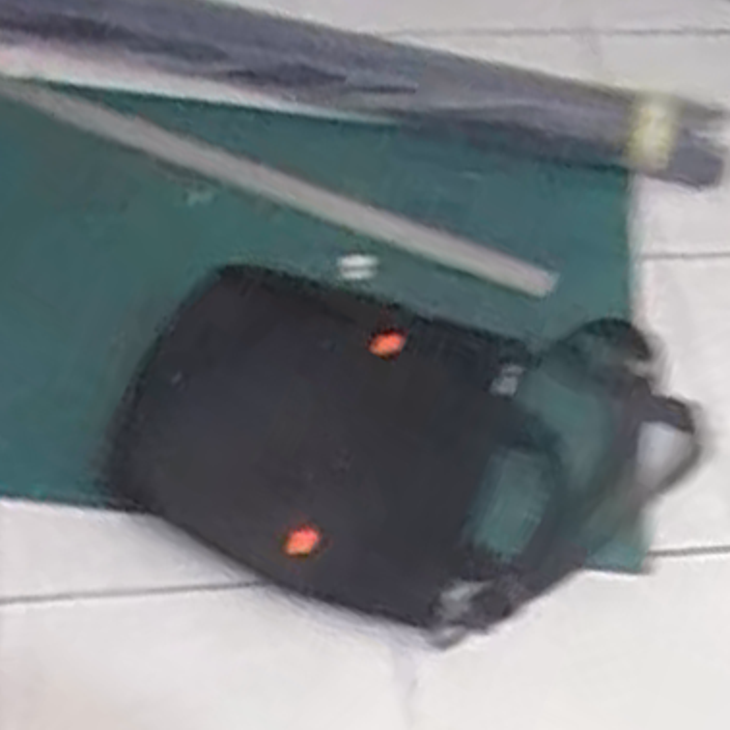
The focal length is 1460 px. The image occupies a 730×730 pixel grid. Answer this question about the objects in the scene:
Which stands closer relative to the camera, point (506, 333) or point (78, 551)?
point (78, 551)

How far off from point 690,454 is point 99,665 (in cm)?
68.1

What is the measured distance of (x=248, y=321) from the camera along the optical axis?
1.66 m

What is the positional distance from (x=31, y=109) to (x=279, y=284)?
0.39 meters

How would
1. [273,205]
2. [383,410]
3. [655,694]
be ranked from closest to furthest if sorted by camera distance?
[655,694]
[383,410]
[273,205]

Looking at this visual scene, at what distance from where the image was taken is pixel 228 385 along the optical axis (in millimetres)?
1626

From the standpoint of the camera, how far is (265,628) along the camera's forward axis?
1.47 m

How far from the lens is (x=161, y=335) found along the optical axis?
167.8cm

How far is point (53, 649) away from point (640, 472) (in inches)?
25.48

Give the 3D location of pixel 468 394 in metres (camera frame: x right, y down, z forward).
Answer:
(0.113, 0.033, 1.601)

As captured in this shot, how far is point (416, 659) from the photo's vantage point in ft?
4.78

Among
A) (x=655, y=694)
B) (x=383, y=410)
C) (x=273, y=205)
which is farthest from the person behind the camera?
(x=273, y=205)

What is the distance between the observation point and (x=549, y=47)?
193.7 cm

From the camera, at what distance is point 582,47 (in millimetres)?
1960

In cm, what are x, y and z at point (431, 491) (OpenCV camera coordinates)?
(7.1, 13.5, 154.9)

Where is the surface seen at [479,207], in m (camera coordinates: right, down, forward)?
(0.140, -0.191, 1.781)

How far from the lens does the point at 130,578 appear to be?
1.49 meters

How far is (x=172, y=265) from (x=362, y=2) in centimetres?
57.8

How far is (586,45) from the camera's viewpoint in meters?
1.96

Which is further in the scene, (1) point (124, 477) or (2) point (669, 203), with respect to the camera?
(2) point (669, 203)

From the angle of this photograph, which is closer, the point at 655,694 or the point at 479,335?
the point at 655,694

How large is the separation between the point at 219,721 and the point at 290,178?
2.232ft

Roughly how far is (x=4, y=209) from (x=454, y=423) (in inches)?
23.35
